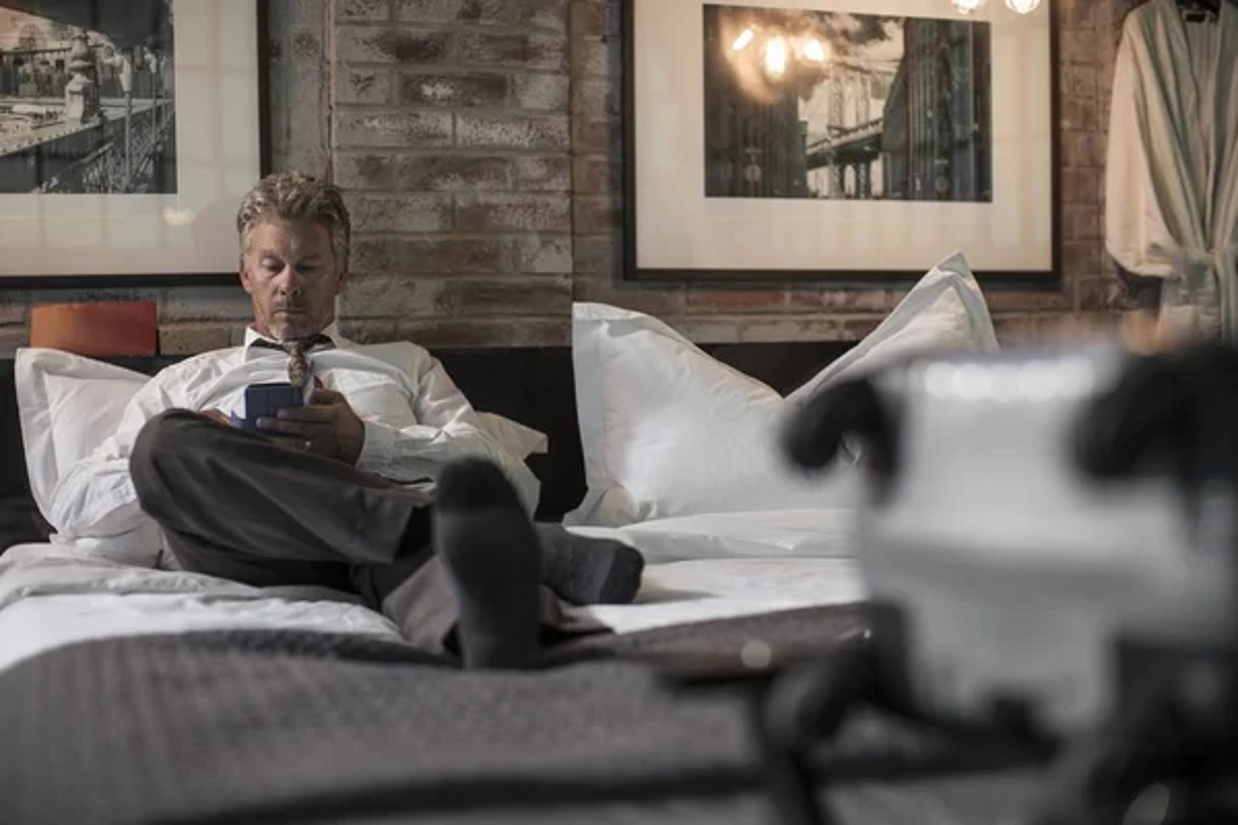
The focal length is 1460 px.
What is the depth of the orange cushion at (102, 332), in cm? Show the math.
Edge pixels: (29, 329), (157, 329)
Real span ≈ 24.8 cm
Apparent span = 157 − 29 = 128 px
Depth = focal length × real span / apparent span = 1460 × 24.8 / 128 = 282.9 cm
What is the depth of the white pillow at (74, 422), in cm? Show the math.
Edge pixels: (47, 348), (47, 519)
Real span ≈ 30.7 cm
Apparent span = 519 − 348 = 171 px
Depth = focal length × real span / apparent span = 1460 × 30.7 / 171 = 262.1 cm
